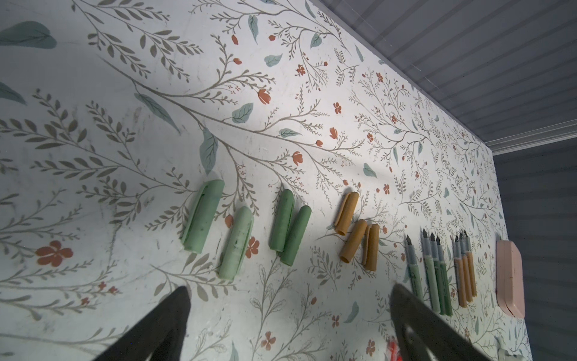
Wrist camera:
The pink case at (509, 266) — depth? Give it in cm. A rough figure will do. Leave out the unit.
49

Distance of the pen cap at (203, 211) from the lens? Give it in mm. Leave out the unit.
162

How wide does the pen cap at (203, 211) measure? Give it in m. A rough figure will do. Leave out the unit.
0.02

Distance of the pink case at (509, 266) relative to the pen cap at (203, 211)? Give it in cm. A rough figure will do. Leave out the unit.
71

